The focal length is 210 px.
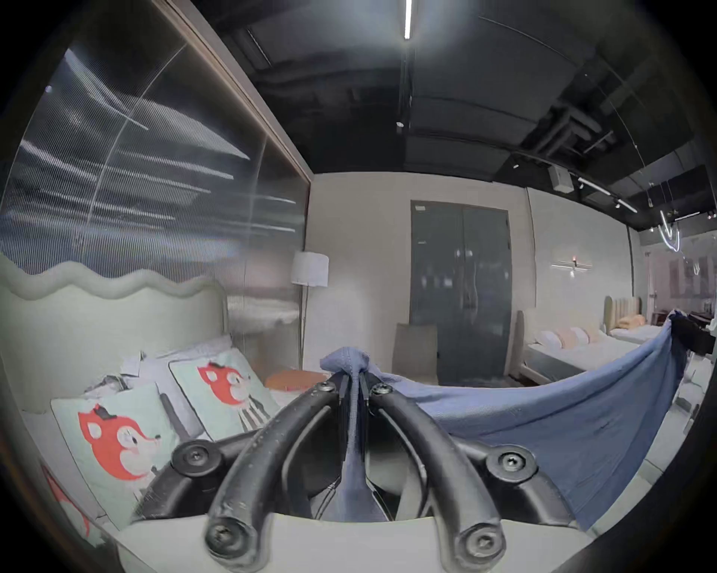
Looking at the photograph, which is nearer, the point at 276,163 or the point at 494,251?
the point at 276,163

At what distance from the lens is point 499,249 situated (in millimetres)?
2455

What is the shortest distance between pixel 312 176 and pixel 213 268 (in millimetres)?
2135

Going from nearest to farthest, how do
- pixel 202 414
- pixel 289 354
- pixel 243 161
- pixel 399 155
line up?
pixel 202 414, pixel 243 161, pixel 289 354, pixel 399 155

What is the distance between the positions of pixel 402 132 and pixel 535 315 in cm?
278.0

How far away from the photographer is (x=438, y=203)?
8.392 ft

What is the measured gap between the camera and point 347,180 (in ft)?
8.857

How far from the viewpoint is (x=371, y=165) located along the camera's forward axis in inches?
104.87

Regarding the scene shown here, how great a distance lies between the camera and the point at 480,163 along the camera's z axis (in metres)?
2.129

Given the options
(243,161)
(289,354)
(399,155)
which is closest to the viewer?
(243,161)

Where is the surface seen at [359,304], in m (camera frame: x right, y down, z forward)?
(0.004, 0.224, 2.598)

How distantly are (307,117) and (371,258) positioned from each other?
2314 millimetres

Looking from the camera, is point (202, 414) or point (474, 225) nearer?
point (202, 414)

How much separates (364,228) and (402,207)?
0.571 metres

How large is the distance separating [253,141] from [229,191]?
1.923 ft

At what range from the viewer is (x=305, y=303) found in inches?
103.64

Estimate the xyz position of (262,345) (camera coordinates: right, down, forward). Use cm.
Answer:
(-87.5, 53.9, 175.5)

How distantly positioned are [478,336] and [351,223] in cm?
223.1

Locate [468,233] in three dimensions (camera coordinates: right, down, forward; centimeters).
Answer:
(144.0, -69.0, 251.0)

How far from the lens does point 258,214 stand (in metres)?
1.653

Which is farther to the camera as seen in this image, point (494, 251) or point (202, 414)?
point (494, 251)

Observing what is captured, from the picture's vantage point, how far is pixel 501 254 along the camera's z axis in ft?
8.038

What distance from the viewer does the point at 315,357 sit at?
2.582 meters
